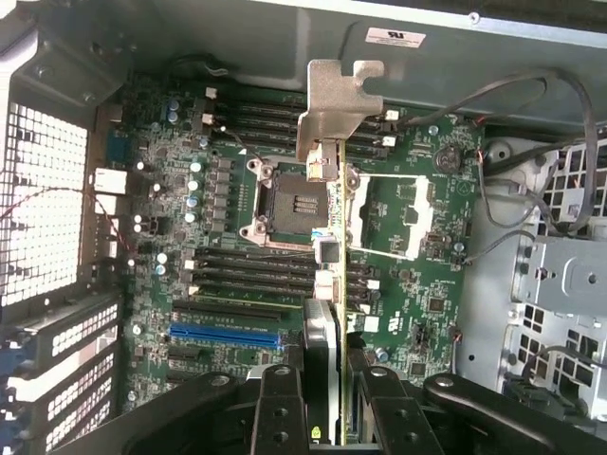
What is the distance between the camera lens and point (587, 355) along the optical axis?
26.1 centimetres

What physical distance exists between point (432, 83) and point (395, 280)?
0.513 feet

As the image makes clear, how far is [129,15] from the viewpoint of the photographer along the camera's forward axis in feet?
0.69

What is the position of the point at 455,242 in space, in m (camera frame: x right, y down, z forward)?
(0.130, 0.008, 0.317)

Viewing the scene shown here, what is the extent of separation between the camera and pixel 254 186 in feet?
1.01

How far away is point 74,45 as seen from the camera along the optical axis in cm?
19.9

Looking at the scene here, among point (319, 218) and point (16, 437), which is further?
point (319, 218)

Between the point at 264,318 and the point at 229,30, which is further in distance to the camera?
the point at 264,318

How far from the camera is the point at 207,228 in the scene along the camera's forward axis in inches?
12.21

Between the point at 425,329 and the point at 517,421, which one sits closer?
the point at 517,421

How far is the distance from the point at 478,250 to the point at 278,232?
17.6 cm

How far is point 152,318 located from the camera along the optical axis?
31.5 centimetres

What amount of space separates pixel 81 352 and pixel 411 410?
24.9cm

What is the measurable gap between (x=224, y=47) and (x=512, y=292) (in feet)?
1.03

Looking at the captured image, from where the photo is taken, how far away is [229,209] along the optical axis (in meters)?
0.31

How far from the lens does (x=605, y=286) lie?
0.790 ft

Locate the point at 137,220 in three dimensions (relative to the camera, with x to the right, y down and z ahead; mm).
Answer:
(-132, -10, 299)
